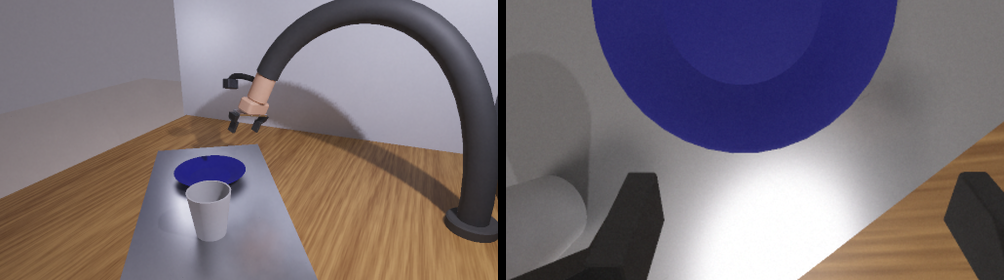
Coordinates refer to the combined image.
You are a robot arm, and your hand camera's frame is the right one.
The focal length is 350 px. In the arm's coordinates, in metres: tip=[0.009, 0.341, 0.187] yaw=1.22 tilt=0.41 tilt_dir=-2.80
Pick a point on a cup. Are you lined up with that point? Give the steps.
Cup: pixel (516, 233)
Going straight down, the gripper lands at: (830, 115)
Error right in the image: about -0.188 m
Error up in the image: about -0.078 m
Image right, in the arm's axes = (cos(yaw), sin(yaw)) = (cos(1.22), sin(1.22)) = (0.344, 0.939)
Image up, in the arm's axes = (-sin(yaw), cos(yaw)) = (-0.939, 0.344)
Move = error right * image right + error up * image up = -0.188 * (0.344, 0.939) + (-0.078) * (-0.939, 0.344) = (0.009, -0.203) m
Target = tip + move = (0.009, 0.341) + (0.009, -0.203) = (0.018, 0.138) m
Distance to move = sqrt(0.009^2 + (-0.203)^2) = 0.203 m
Lined up (within 0.02 m)? 0.203 >= 0.02, so no
